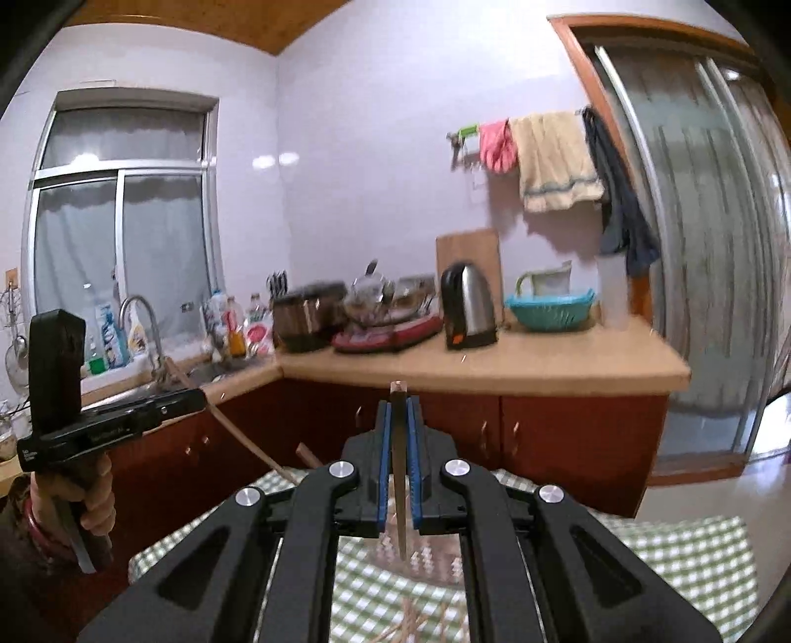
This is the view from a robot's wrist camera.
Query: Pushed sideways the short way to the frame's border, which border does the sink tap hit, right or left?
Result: left
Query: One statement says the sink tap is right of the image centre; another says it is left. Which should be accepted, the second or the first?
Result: the second
